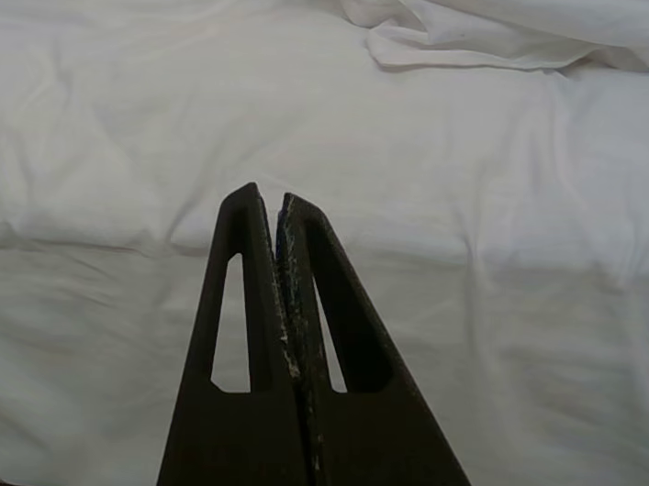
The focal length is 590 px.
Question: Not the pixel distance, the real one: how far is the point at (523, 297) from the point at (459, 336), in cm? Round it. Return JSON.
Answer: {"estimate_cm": 4}

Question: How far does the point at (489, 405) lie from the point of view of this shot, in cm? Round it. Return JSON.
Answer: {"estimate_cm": 35}

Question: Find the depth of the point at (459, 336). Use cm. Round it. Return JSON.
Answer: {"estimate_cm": 33}

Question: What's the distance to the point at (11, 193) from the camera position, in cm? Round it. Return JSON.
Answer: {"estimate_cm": 29}

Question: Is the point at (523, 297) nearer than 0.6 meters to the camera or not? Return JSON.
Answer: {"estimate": true}

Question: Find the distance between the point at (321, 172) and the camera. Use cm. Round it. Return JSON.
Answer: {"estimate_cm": 30}

